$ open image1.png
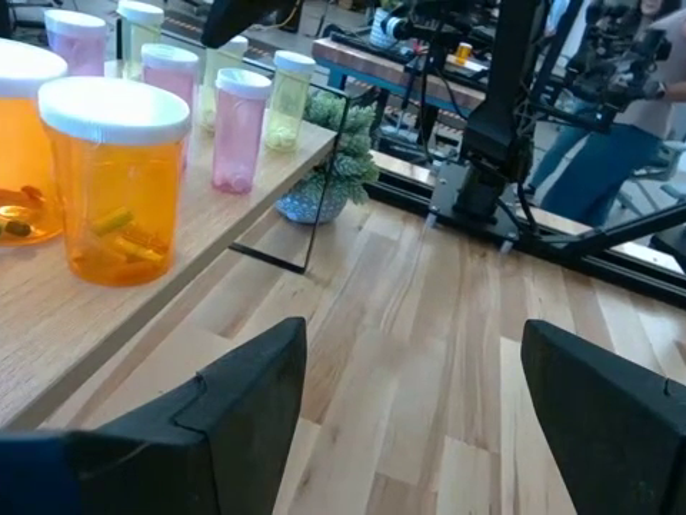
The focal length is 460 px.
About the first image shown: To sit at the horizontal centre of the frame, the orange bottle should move right.
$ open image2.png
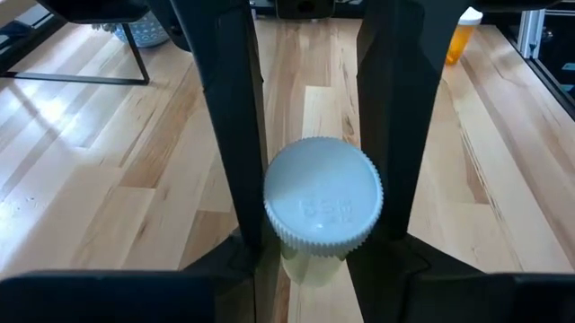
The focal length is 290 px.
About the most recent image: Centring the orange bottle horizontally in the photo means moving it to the left.
